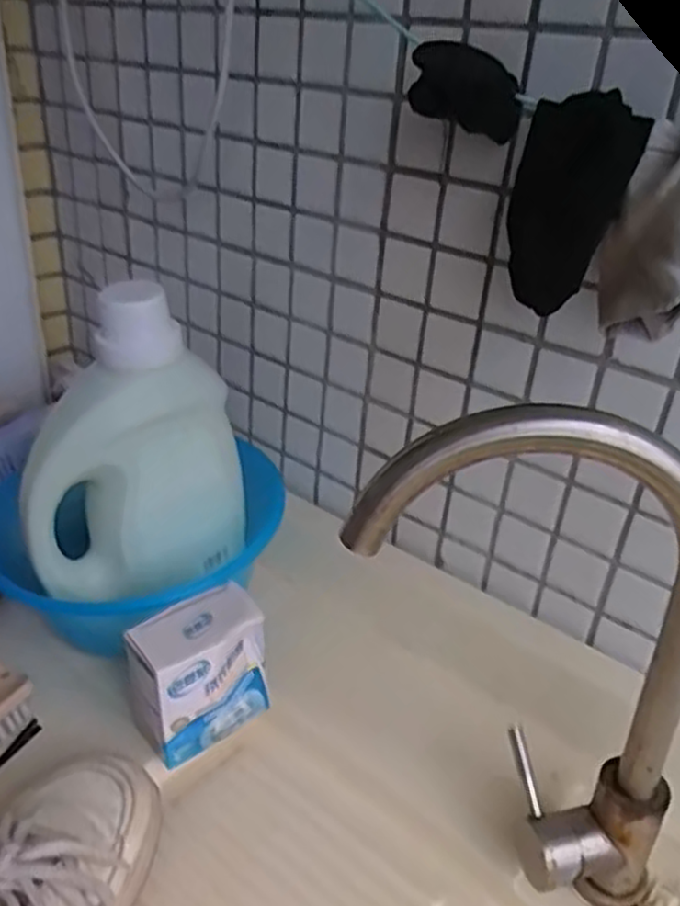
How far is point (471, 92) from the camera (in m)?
0.447
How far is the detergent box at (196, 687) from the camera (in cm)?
53.2
